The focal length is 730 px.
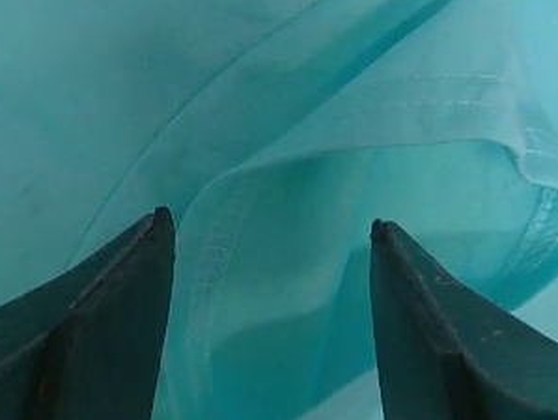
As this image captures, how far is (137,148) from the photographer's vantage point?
17.7 centimetres

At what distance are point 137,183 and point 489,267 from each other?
0.333 ft

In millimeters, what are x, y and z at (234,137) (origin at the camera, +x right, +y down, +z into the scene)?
(-11, -18, 182)

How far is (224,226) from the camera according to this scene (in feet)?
0.612

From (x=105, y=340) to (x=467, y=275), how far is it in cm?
13.0

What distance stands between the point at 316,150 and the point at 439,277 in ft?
0.234

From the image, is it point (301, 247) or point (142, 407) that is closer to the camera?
point (142, 407)

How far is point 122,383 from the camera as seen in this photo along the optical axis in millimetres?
113

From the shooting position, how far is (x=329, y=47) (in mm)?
183

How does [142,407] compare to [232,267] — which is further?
[232,267]

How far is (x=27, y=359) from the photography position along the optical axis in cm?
7.9

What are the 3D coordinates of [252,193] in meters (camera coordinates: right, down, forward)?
(-0.007, -0.004, 0.186)

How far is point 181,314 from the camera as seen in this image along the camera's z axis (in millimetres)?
187

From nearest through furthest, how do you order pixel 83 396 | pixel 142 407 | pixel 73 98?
pixel 83 396, pixel 142 407, pixel 73 98

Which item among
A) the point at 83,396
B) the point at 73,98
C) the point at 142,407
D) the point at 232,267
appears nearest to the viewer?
the point at 83,396

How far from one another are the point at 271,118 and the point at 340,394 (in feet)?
0.255

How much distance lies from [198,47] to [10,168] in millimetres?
52

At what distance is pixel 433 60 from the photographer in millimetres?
178

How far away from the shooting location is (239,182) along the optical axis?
7.23 inches

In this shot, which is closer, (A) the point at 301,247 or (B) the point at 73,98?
(B) the point at 73,98

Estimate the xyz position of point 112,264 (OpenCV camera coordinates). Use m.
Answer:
(-0.026, 0.008, 0.116)

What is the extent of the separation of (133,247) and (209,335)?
0.072m

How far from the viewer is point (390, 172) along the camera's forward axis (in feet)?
0.648
